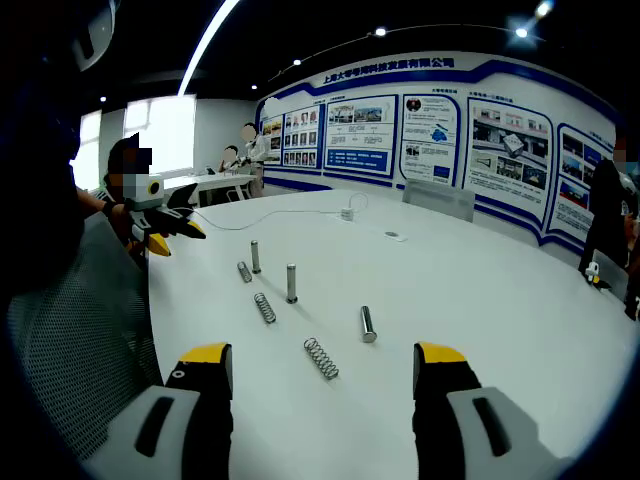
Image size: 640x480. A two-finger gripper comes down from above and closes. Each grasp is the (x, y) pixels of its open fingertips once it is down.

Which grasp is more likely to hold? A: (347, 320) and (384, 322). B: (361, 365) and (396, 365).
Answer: A

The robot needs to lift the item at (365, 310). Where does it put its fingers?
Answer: [[353, 324], [378, 323]]

